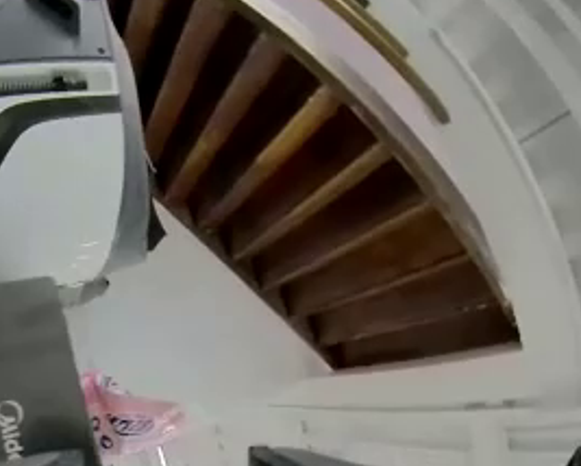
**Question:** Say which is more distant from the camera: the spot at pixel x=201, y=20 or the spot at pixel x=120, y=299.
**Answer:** The spot at pixel x=120, y=299.

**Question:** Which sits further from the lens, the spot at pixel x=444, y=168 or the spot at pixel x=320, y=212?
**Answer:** The spot at pixel x=320, y=212.

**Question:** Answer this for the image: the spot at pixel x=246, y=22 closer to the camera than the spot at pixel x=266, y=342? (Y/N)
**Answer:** Y.

